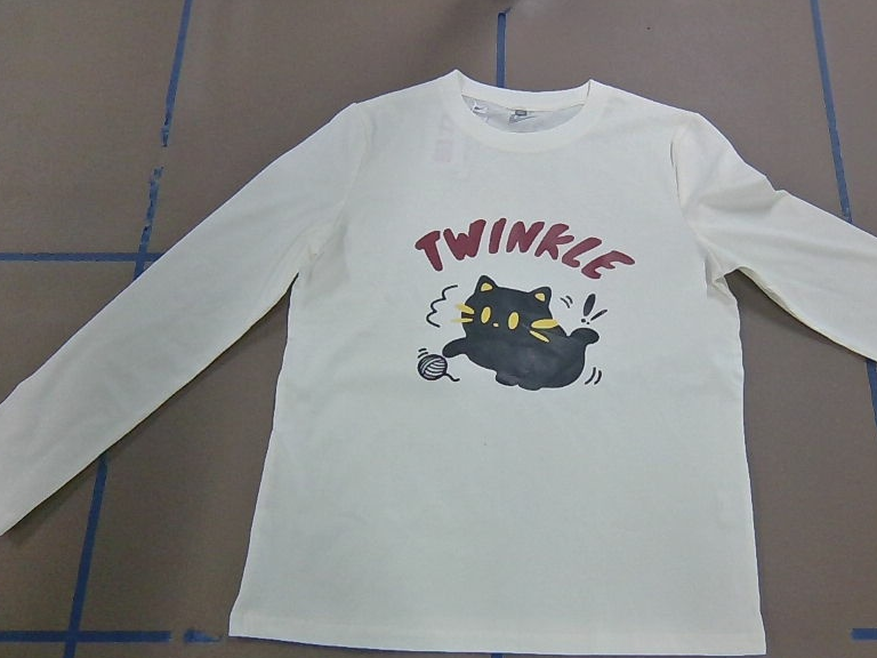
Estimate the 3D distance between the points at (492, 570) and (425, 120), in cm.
53.3
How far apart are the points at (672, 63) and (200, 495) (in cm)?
74.2
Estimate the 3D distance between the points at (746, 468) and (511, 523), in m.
0.245
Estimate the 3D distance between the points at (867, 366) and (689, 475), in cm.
23.3
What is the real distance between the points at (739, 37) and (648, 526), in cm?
63.7
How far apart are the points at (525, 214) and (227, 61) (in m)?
0.421
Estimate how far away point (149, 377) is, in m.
0.837
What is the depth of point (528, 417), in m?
0.824
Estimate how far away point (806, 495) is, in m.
0.808
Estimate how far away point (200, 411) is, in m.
0.828
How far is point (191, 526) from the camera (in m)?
0.790
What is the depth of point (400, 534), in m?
0.787
